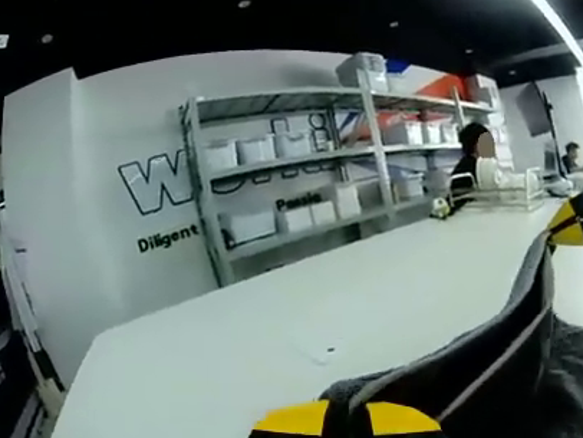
- the point at [326, 331] z-depth: 1.5 ft.
- 3D dist the point at [326, 331] to the point at [204, 253]: 7.2 ft.
- the point at [289, 118] distance to camera: 9.7 ft.
- the point at [529, 119] observed depth: 5.9 ft.
